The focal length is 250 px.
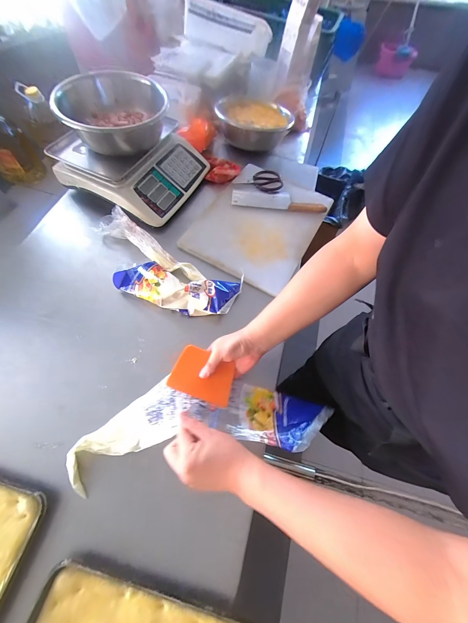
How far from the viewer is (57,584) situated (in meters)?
0.38

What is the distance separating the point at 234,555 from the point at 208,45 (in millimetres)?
1582

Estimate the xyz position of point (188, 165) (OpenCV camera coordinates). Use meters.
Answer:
(-0.152, -0.483, 0.810)

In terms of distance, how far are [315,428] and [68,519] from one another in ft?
1.55

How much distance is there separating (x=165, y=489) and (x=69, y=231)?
28.37 inches

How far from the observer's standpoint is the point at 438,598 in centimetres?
21.3

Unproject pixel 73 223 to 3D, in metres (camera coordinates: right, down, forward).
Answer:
(-0.474, -0.261, 0.728)

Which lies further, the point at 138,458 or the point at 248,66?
the point at 248,66

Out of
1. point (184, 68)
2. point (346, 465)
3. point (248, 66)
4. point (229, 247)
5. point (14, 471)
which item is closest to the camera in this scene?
point (14, 471)

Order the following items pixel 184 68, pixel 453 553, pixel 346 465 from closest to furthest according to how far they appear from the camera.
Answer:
pixel 453 553 < pixel 184 68 < pixel 346 465

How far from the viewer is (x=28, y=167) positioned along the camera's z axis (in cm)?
188.1

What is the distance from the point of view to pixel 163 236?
749 mm

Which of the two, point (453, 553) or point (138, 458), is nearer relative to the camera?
point (453, 553)

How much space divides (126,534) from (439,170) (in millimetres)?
672

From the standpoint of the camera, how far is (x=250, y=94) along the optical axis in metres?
0.99

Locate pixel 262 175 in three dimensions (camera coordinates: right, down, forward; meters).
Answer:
(0.102, -0.482, 0.868)

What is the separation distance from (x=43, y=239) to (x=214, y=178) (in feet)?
1.82

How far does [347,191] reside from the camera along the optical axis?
158.4 centimetres

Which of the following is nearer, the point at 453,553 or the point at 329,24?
the point at 453,553

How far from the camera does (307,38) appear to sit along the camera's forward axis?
3.205ft

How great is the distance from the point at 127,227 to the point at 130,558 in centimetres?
70.3

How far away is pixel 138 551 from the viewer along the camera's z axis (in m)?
0.43

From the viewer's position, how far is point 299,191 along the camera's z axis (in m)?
0.86
